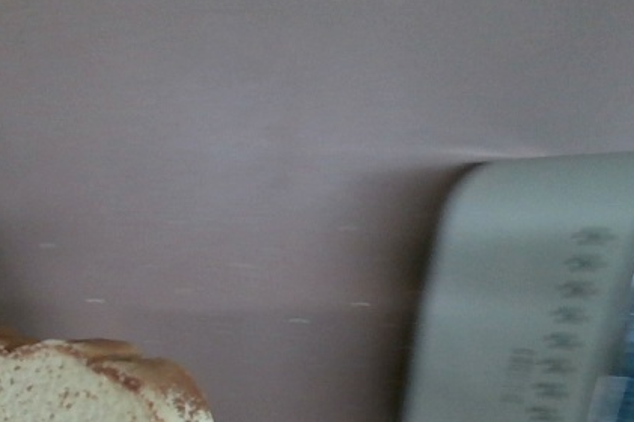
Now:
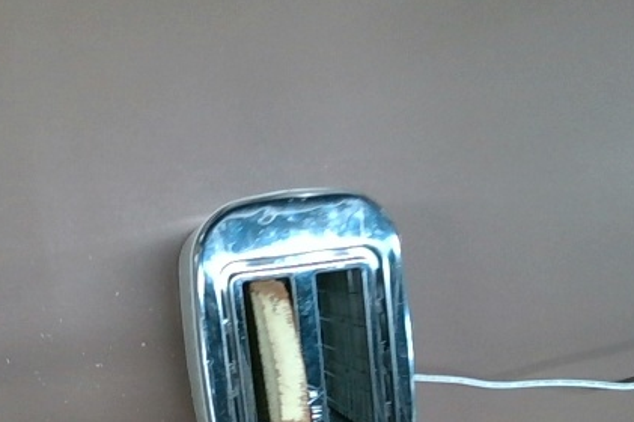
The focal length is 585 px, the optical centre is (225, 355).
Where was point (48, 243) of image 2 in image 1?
[280, 135]
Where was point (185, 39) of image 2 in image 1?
out of view
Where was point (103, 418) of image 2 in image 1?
[283, 390]
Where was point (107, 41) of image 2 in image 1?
out of view
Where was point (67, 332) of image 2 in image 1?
[270, 266]
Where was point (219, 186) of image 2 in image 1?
[508, 113]
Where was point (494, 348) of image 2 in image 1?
out of view
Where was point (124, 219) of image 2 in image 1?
[384, 127]
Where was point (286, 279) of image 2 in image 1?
out of view
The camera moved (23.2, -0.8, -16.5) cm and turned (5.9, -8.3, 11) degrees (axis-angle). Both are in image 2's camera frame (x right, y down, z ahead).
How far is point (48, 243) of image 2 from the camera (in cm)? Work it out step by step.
In image 1: (280, 135)
Lens distortion: small
With the camera's turn undone = (280, 135) rotated by (-5.9, 8.3, -11) degrees = (326, 183)
Disparity in x = 326 - 48 = 278 px
Pixels from centre = 326 - 225 = 101 px
Depth = (focal length * move right - pixels from centre * move ahead) / disparity = (585 * 23.2 - 101 * (-16.5)) / 278 = (13572 - (-1666.5)) / 278 = 15238.5 / 278 = 54.8 cm
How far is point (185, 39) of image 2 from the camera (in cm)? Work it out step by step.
In image 1: out of view, so can't triangulate
Depth ~ 53.8 cm
